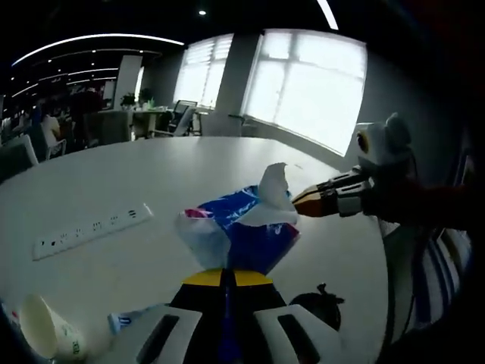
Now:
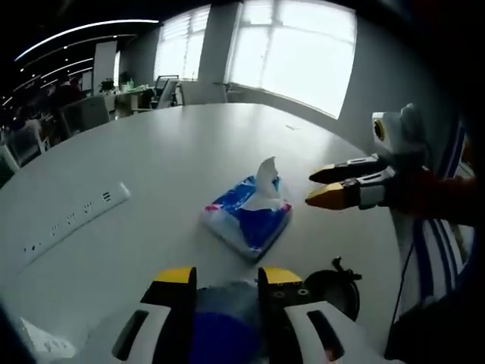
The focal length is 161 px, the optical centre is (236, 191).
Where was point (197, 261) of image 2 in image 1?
hidden
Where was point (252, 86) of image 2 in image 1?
[267, 120]
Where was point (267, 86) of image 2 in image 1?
[280, 122]
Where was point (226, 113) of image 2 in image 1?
[239, 146]
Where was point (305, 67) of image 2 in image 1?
[317, 104]
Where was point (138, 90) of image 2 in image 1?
[157, 110]
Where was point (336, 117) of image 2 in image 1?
[343, 155]
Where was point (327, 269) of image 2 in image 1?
[312, 292]
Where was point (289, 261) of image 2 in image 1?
[279, 282]
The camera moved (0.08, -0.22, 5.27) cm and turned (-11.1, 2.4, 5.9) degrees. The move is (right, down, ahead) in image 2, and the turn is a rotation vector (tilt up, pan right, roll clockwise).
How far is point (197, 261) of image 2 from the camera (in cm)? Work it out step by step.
Match in image 1: hidden, so can't triangulate
Estimated depth ≈ 18.4 cm
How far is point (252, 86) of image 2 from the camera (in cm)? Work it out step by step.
Match in image 1: (267, 120)
Lens distortion: too large to triangulate
Estimated depth ≈ 203.3 cm
